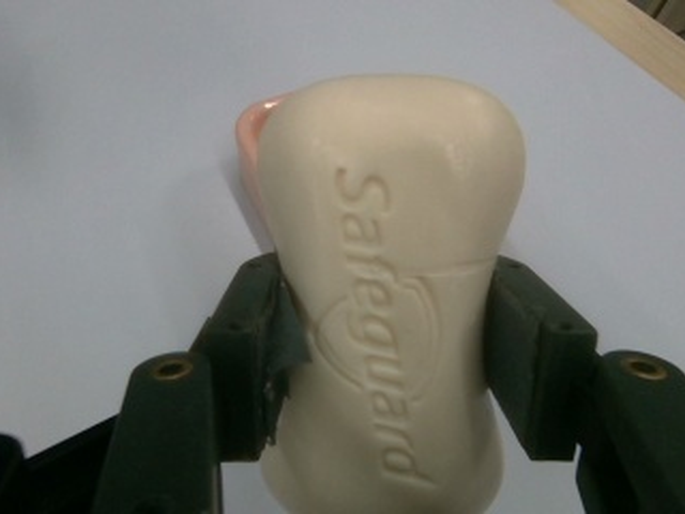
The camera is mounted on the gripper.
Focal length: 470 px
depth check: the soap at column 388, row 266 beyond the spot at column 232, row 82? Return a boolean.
false

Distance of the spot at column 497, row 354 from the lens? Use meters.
Roughly 0.085 meters.

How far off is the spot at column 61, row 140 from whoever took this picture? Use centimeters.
Roughly 25.3 centimeters.

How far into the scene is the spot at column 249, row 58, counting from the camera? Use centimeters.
It's 29.7 centimeters away.

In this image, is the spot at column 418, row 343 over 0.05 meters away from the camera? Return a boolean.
true

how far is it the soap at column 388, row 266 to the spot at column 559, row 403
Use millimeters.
approx 35 millimeters

